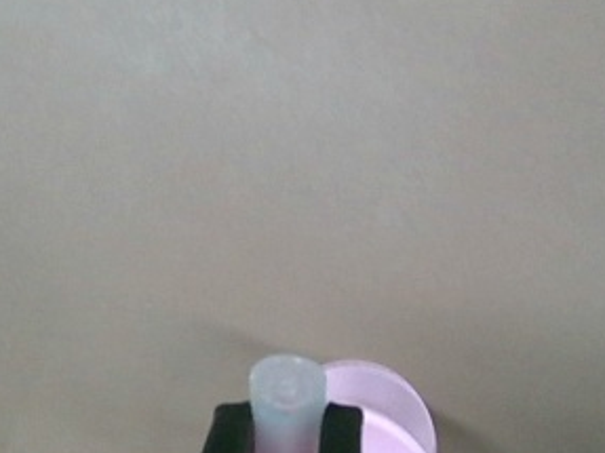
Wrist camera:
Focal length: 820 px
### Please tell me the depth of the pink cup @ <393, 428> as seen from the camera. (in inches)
about 12.9in

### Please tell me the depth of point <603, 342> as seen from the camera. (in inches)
about 16.0in

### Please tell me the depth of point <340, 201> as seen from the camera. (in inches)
about 16.6in

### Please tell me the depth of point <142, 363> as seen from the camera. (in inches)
about 17.3in

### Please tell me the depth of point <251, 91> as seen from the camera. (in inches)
about 16.8in

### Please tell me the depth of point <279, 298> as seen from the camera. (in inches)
about 16.9in

